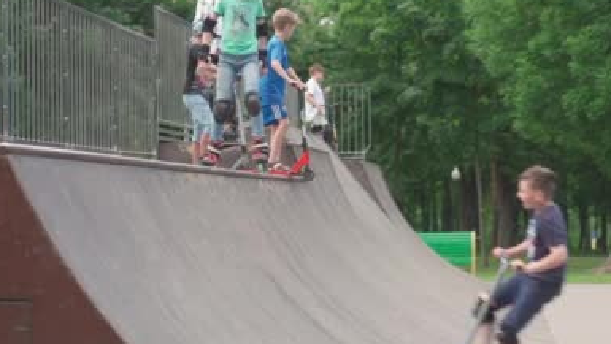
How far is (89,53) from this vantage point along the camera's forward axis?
10921 millimetres

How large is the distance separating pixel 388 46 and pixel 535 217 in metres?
35.6

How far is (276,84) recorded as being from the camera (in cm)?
1150

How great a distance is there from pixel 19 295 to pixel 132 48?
823 centimetres

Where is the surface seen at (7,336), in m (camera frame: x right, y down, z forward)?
(-0.99, 0.55, 4.16)

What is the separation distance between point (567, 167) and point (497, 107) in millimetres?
7980

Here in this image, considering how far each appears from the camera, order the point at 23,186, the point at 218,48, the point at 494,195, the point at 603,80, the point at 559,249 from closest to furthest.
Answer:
1. the point at 23,186
2. the point at 559,249
3. the point at 218,48
4. the point at 603,80
5. the point at 494,195

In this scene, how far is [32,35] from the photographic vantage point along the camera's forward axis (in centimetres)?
956

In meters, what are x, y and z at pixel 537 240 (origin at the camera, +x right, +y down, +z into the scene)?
(1.39, 0.41, 7.41)

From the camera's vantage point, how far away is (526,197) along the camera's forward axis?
7411 millimetres

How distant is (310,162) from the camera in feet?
40.3

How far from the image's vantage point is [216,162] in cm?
1131

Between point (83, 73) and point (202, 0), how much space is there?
1597 mm

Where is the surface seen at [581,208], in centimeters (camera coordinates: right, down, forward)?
(1442, 191, 6421)

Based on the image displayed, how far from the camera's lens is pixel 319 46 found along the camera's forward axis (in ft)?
145

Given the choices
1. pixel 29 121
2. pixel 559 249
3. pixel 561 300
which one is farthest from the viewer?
pixel 561 300

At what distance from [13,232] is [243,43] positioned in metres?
6.66

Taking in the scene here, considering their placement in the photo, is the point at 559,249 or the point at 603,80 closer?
the point at 559,249

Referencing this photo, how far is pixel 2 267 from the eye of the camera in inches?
165

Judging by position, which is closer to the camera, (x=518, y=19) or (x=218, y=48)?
(x=218, y=48)

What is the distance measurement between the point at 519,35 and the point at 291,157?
2414 centimetres

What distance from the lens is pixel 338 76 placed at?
43651 mm

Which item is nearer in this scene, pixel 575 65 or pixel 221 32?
pixel 221 32
